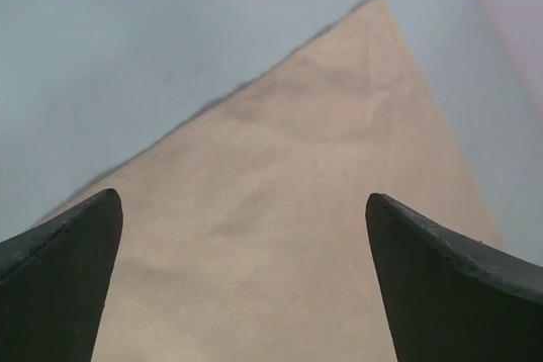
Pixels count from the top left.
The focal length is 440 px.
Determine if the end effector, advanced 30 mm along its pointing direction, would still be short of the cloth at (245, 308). Yes.
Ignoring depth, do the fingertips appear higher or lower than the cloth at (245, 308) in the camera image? Higher.
